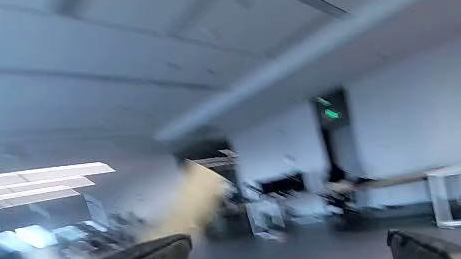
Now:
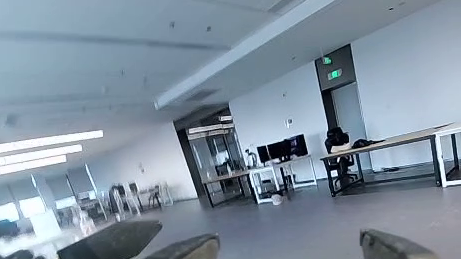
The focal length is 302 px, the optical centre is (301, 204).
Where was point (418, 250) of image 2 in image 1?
on the gripper
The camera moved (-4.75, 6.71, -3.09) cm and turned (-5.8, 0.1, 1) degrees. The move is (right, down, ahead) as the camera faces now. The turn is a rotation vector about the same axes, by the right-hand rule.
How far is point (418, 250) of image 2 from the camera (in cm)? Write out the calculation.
Same point in image 1: it moves with the camera, so can't triangulate
Estimated depth ~ 7.5 cm
